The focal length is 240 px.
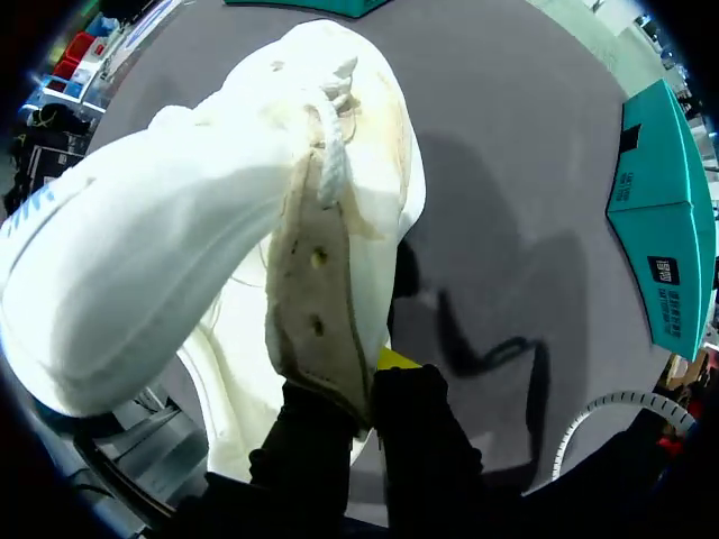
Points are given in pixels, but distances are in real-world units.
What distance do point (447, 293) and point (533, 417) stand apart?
0.733 ft

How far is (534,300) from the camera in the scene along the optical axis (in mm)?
192

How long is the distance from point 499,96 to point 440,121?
0.09 m

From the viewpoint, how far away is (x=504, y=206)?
0.19m

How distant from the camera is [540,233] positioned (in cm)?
18.8

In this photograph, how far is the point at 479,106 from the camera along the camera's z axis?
187 millimetres

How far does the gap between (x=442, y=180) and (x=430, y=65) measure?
139 millimetres

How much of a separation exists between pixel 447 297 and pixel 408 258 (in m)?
0.05

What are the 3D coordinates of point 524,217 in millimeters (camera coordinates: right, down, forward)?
(153, -39, 189)

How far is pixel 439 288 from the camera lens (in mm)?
200

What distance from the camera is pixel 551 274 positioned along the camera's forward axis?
0.19 meters

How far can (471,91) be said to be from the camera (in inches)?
7.32

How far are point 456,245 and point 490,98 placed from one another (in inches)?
6.60

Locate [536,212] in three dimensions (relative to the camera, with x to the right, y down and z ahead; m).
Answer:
(0.169, -0.045, 0.188)

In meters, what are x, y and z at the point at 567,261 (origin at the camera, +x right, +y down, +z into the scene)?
(0.217, 0.003, 0.186)

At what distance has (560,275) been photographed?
18.7 centimetres

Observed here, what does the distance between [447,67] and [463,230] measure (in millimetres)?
183

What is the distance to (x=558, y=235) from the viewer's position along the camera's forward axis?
7.31 inches
